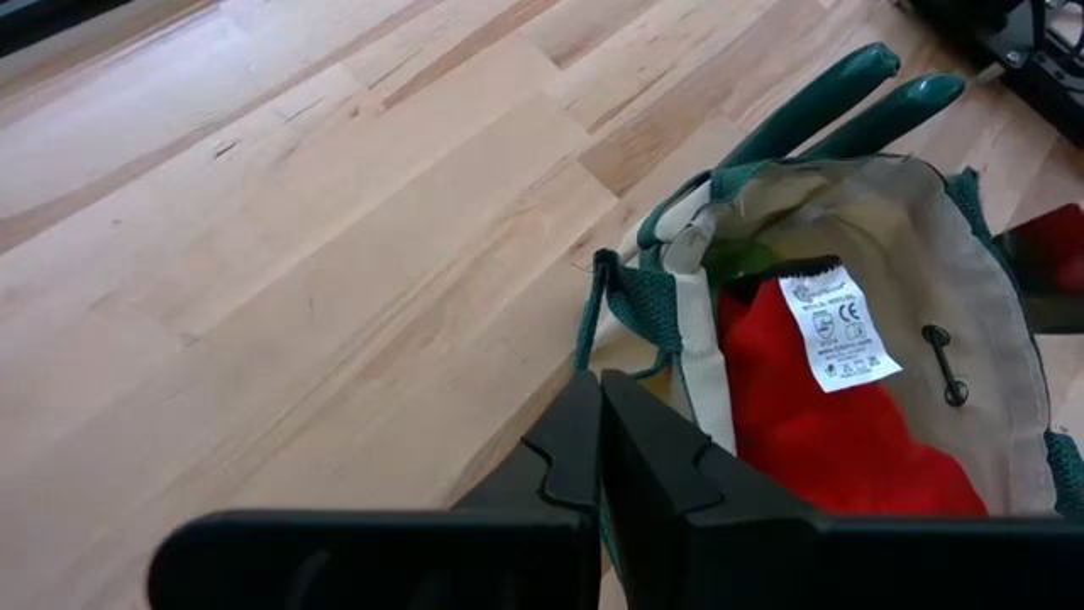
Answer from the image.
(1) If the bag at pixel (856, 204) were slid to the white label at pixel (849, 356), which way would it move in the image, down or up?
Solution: down
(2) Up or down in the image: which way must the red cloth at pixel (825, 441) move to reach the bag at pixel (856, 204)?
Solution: up
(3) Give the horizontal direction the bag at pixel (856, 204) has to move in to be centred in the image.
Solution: left
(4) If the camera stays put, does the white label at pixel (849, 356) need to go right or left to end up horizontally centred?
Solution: left
